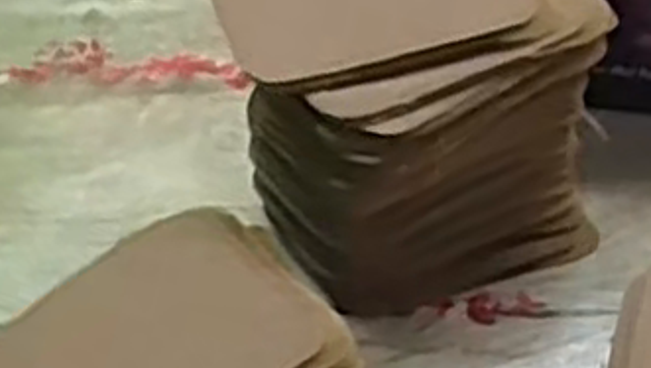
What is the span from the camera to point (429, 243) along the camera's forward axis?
541mm

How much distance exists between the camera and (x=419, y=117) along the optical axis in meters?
0.48

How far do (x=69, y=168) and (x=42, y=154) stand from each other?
0.056ft

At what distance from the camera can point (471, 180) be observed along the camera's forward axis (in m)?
0.53

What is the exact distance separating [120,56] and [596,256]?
0.878 feet

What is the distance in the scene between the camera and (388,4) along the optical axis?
1.683 feet

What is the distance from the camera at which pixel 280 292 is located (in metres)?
0.48

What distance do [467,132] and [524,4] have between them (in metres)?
0.05

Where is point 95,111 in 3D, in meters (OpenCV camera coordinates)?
(-0.113, -0.036, 0.659)

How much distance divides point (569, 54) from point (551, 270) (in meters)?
0.10

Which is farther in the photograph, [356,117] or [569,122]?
[569,122]

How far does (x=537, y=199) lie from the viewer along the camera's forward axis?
561 millimetres

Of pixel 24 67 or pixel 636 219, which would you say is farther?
pixel 24 67

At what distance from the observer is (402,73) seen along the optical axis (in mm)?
490

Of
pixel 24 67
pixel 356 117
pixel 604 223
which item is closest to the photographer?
pixel 356 117

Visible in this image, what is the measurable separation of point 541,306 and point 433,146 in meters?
0.11

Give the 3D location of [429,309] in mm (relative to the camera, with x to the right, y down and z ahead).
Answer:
(44, 53, 557)

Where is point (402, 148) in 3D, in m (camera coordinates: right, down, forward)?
(0.028, -0.013, 0.484)

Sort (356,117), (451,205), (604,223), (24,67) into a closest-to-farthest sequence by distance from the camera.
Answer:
1. (356,117)
2. (451,205)
3. (604,223)
4. (24,67)

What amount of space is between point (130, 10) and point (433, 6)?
0.822ft

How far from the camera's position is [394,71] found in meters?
0.49

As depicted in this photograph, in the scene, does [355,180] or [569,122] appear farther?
[569,122]

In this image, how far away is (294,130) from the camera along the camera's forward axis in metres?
0.51
